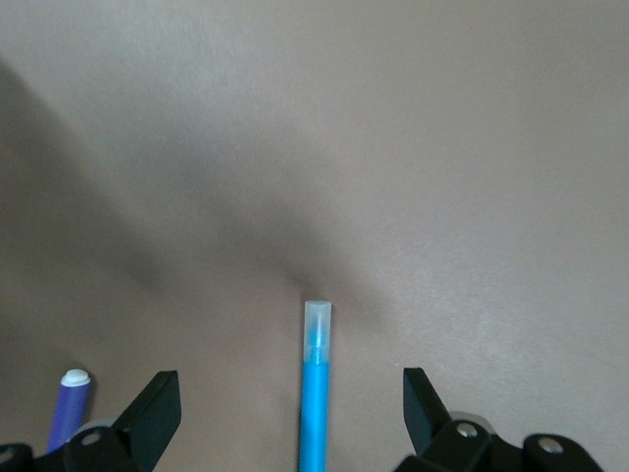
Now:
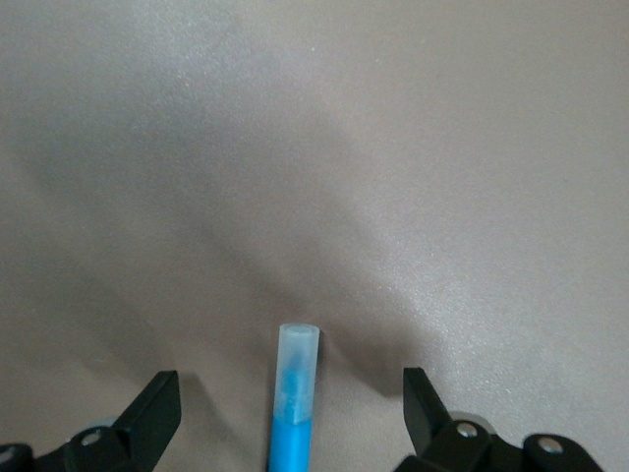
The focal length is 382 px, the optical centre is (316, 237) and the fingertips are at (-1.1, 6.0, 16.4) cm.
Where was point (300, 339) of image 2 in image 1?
[318, 309]
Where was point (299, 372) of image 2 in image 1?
[319, 331]
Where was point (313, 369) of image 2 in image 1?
[328, 328]
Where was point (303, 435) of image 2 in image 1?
[323, 372]
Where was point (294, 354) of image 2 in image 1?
[315, 319]
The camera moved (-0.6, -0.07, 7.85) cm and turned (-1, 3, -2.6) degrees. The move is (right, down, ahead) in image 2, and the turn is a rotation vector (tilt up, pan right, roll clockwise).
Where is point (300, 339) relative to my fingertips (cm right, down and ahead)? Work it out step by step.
Match in image 1: (318, 309)
Lens distortion: small
With the camera's turn undone = (318, 309) rotated by (1, -3, 2.6) degrees = (295, 302)
Disparity in y = 302 - 339 = -37 px
Pixels from centre = 302 - 237 = 65 px
Depth = (focal length × move down - pixels from centre × move ahead) / disparity = (382 × (-0.07) - 65 × 7.85) / (-37) = (-26.74 - 510.25) / (-37) = -536.99 / (-37) = 14.5 cm
Right of the camera = (x - centre x) × depth / focal length = (300 - 316) × 14.5 / 382 = -0.6 cm
Down from the camera = (y - centre y) × depth / focal length = (339 - 237) × 14.5 / 382 = 3.9 cm
Offset = (right, down, depth) - fingertips = (-0.6, 3.9, 14.5) - (-1.1, 6.0, 16.4) = (0.5, -2.1, -1.9) cm
Between the fingers? no
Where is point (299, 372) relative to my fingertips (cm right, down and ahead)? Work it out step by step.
Match in image 1: (319, 331)
Lens distortion: small
With the camera's turn undone = (319, 331) rotated by (1, -3, 2.6) degrees = (295, 324)
Disparity in y = 324 - 372 = -48 px
Pixels from centre = 324 - 237 = 87 px
Depth = (focal length × move down - pixels from centre × move ahead) / disparity = (382 × (-0.07) - 87 × 7.85) / (-48) = (-26.74 - 682.95) / (-48) = -709.69 / (-48) = 14.8 cm
Right of the camera = (x - centre x) × depth / focal length = (299 - 316) × 14.8 / 382 = -0.7 cm
Down from the camera = (y - centre y) × depth / focal length = (372 - 237) × 14.8 / 382 = 5.2 cm
Offset = (right, down, depth) - fingertips = (-0.7, 5.2, 14.8) - (-1.1, 6.0, 16.4) = (0.4, -0.8, -1.6) cm
Between the fingers? yes
